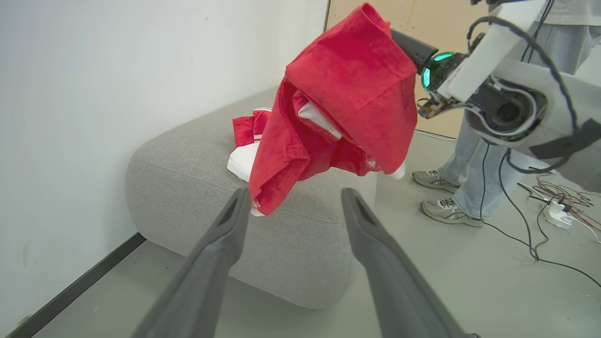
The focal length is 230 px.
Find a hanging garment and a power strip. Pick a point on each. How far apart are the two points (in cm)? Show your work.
Hanging garment: pixel (347, 88), depth: about 19.6 cm
Power strip: pixel (554, 211), depth: about 103.0 cm
Gap across the image: about 121.7 cm
Depth gap = 103.0 - 19.6 = 83.4 cm
Total distance = sqrt(gap across the image^2 + depth gap^2) = sqrt(121.7^2 + 83.4^2) = 147.5 cm
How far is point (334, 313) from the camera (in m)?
0.570
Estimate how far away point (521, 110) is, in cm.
17.5
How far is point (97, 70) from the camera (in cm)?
41.8
